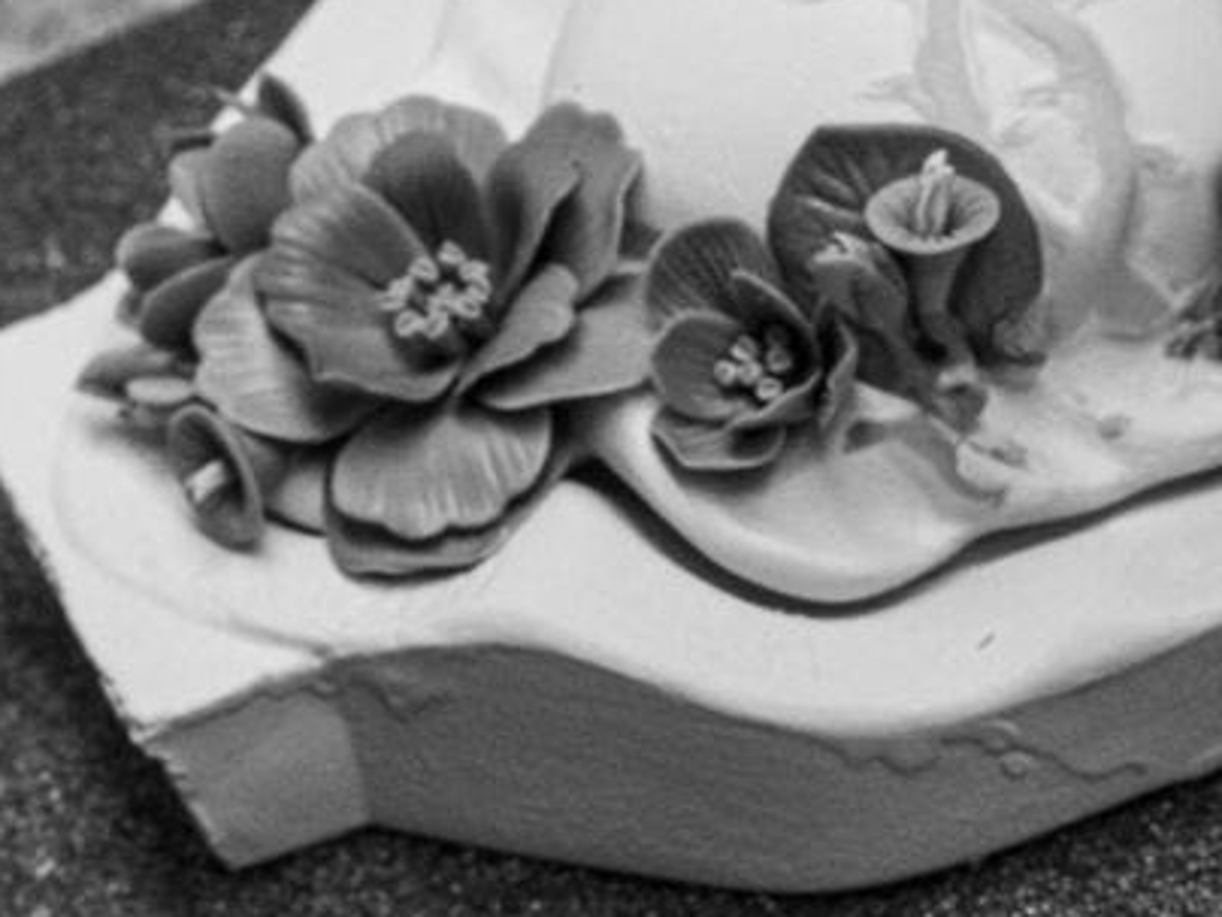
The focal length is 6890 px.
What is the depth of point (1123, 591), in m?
0.520
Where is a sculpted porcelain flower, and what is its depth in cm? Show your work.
Pixel: (428, 325)
Opposite edges: (303, 522), (564, 107)
Size in pixels = √((564 - 303)² + (522 - 107)²) = 490 px
Physical size ≈ 3.8 cm
Depth = focal length × physical size / size in pixels = 6890 × 3.8 / 490 = 53.4 cm
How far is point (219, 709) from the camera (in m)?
0.526
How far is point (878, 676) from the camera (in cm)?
51.9
